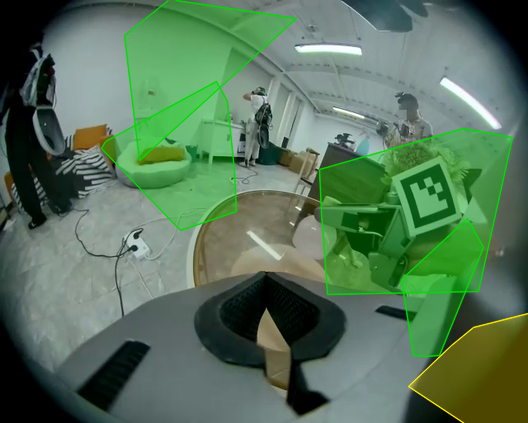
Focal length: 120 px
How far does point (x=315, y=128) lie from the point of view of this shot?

15.2 ft

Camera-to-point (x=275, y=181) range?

7.2 ft

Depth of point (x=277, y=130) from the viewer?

12.4 ft

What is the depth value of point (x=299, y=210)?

1.8 ft

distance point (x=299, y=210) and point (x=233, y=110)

9.6 ft

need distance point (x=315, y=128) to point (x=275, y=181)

14.4 ft

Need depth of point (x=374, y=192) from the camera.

2.2 ft

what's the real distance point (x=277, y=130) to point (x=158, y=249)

14.7 ft

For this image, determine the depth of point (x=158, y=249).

1.9 ft

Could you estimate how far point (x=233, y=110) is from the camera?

7.4 ft

